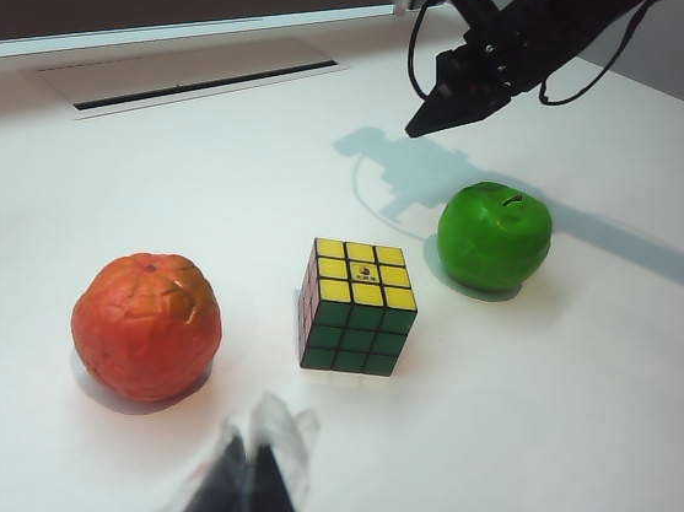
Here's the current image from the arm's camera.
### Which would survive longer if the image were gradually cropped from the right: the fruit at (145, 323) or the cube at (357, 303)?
the fruit

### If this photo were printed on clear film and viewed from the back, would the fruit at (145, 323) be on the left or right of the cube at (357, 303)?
right

